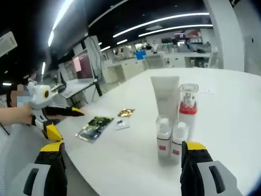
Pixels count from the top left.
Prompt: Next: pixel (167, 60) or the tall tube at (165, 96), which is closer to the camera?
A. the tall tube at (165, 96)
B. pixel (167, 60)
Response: A

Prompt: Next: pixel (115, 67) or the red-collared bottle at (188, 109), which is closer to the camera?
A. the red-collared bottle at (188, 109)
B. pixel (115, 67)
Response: A

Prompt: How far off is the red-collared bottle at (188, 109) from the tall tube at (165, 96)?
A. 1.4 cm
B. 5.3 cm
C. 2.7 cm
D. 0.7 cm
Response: B

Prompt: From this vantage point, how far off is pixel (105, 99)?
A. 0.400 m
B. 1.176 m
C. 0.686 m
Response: C

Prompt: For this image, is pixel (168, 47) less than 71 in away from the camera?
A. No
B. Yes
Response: A

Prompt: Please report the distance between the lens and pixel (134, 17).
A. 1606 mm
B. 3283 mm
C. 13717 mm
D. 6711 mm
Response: B

